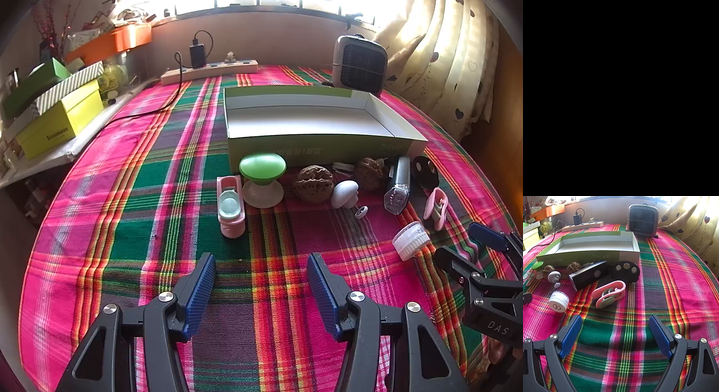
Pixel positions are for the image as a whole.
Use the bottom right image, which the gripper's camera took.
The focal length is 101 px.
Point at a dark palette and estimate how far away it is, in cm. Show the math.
Position in the image: (626, 271)
Endpoints: (612, 266), (638, 276)
Span in the image = √((638 - 612)² + (276 - 266)²) = 28 px
Real span ≈ 4.7 cm
Depth = focal length · real span / span in the image = 101 · 4.7 / 28 = 17.0 cm
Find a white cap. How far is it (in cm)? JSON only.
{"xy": [558, 301], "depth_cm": 10.9}
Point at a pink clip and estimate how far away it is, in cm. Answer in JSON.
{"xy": [610, 294], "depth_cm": 12.7}
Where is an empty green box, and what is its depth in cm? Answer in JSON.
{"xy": [589, 256], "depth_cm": 18.1}
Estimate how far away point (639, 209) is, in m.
0.265
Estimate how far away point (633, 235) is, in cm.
23.5
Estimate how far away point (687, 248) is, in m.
0.311
